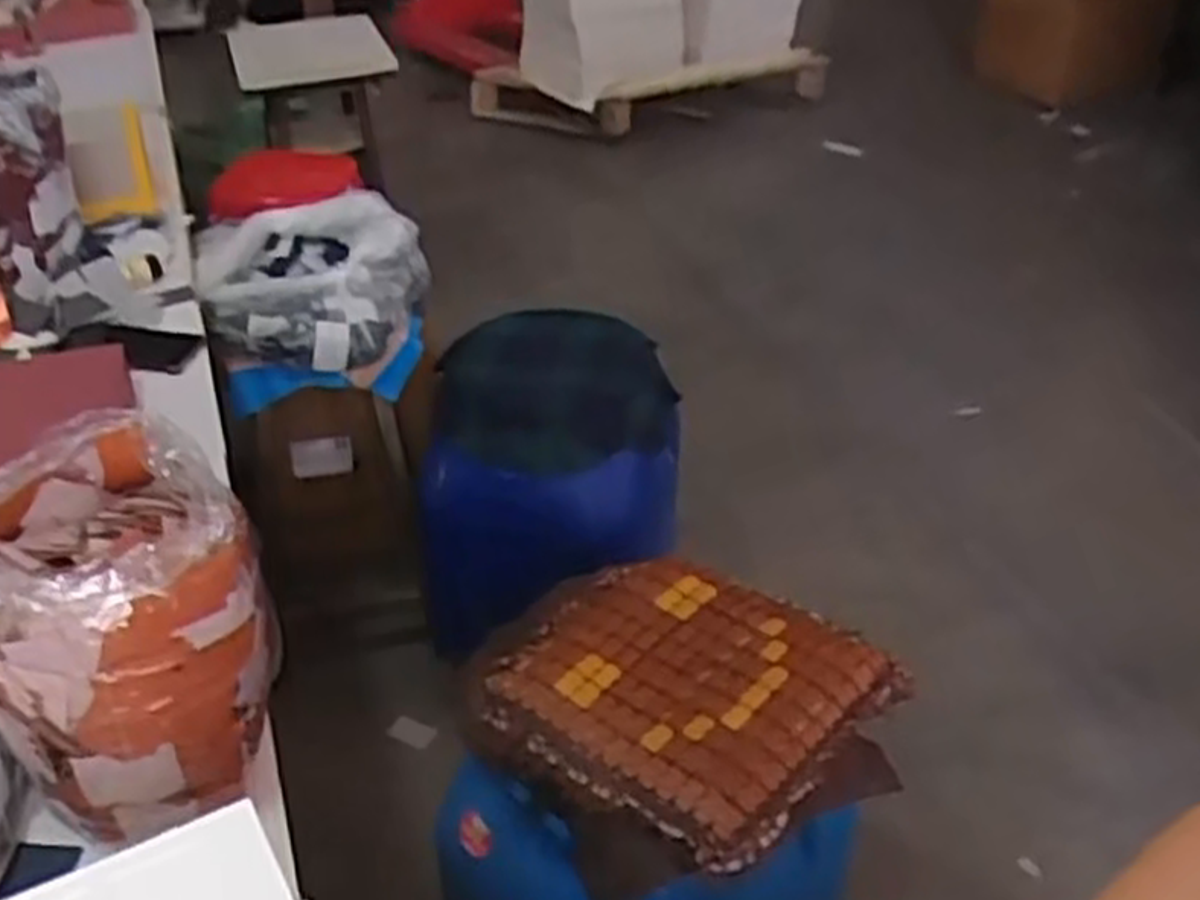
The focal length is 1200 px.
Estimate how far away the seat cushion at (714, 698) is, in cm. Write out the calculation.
Edges: (497, 637), (828, 786)
Real size ≈ 33.3 cm
Size in pixels = √((828 - 497)² + (786 - 637)²) = 363 px
Distance from the camera = focal length × real size / size in pixels = 1200 × 33.3 / 363 = 110.1 cm
